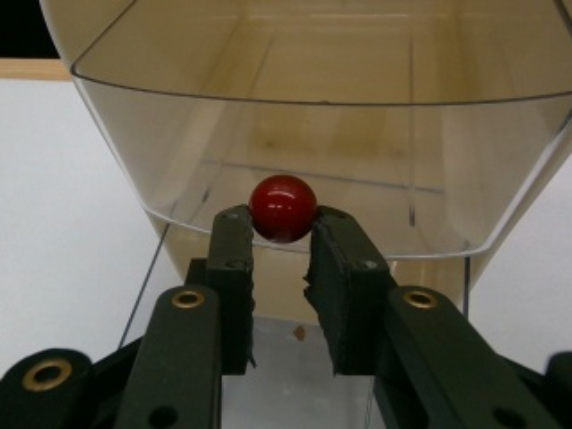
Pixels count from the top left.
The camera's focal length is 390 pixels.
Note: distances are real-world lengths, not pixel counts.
distance from the spot at pixel <519, 260> to the spot at pixel <560, 240> is roughly 1 inch
The actual distance between the spot at pixel <90, 347> and the spot at pixel <283, 226> is close to 7 inches.
From where the picture was taken, the spot at pixel <90, 347> is about 9 inches away.
The vector from the spot at pixel <317, 386> to the spot at pixel <33, 199> has a length of 10 inches.
Of the spot at pixel <560, 240> and the spot at pixel <353, 281>, the camera is farther from the spot at pixel <560, 240>.
